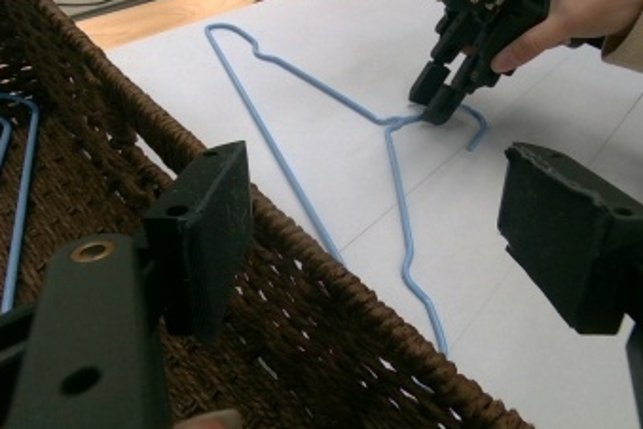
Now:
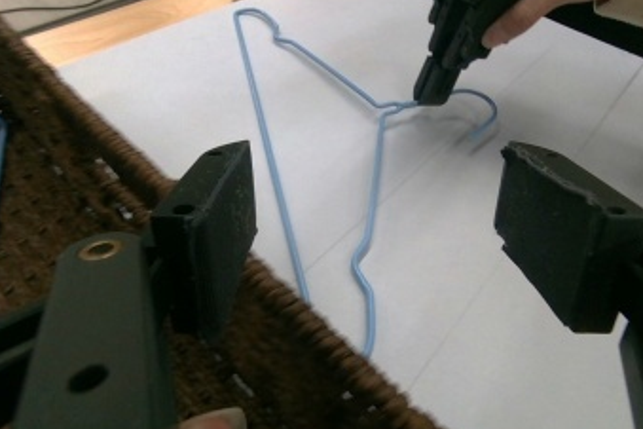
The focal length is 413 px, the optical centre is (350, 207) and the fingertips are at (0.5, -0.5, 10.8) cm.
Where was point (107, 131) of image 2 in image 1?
[158, 112]
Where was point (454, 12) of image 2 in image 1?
[464, 28]
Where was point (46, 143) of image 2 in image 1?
[83, 126]
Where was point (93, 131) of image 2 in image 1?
[145, 111]
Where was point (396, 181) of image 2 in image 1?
[404, 190]
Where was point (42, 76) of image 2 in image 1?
[94, 59]
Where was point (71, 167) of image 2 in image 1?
[109, 150]
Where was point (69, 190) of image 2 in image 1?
[99, 174]
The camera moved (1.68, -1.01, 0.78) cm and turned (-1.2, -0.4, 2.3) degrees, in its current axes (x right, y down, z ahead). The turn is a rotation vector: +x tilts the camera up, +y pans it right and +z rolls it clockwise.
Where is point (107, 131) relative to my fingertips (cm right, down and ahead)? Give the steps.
In image 1: (158, 112)
Lens distortion: small
Corrected for the turn = (158, 112) rotated by (1.2, 0.4, -2.3) degrees = (157, 111)
Shift in x = 157 − 107 = 50 px
Pixels from centre = 157 − 350 = -193 px
Depth = (focal length × move right − pixels from centre × move ahead) / shift = (413 × 1.68 − (-193) × 0.78) / 50 = (693.84 − (-150.54)) / 50 = 844.38 / 50 = 16.9 cm
Right of the camera ≈ -10.1 cm
Down from the camera ≈ -3.1 cm
Offset = (right, down, depth) − fingertips = (-10.1, -3.1, 16.9) − (0.5, -0.5, 10.8) = (-10.6, -2.6, 6.1) cm
Would closing now pinch that exact spot? no
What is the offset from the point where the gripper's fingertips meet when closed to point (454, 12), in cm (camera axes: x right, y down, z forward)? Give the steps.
In image 1: (464, 28)
Lens distortion: small
Corrected for the turn = (464, 28) rotated by (1.2, 0.4, -2.3) degrees = (461, 13)
Shift in x = 461 − 454 = 7 px, too small to triangulate
Estimated depth ≈ 31.4 cm
Right of the camera = (x − centre x) × depth / focal length = (454 − 350) × 31.4 / 413 = 7.9 cm
Down from the camera = (y − centre y) × depth / focal length = (12 − 207) × 31.4 / 413 = -14.8 cm
Offset = (right, down, depth) − fingertips = (7.9, -14.8, 31.4) − (0.5, -0.5, 10.8) = (7.4, -14.3, 20.6) cm
Would closing now pinch that exact spot? no
